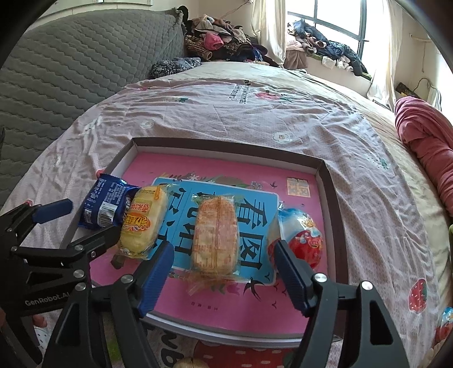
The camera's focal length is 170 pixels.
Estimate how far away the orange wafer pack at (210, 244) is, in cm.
14.8
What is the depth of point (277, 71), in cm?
87.0
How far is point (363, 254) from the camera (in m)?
0.157
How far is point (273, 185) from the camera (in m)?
0.222
